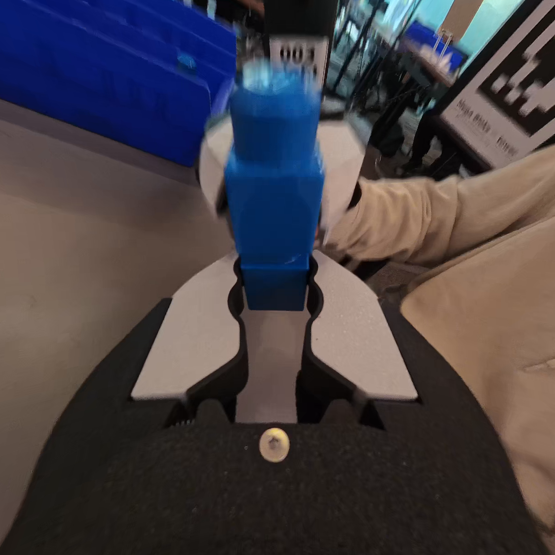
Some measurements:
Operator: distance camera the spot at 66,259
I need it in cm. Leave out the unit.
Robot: 19.6
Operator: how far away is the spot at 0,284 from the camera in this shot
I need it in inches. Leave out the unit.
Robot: 6.7
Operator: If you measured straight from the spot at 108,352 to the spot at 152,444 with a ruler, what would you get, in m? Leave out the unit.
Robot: 0.158
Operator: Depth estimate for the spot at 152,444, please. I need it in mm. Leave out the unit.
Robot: 50
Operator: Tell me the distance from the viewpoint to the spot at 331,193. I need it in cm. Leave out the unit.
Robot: 10.1
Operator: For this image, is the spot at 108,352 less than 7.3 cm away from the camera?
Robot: no
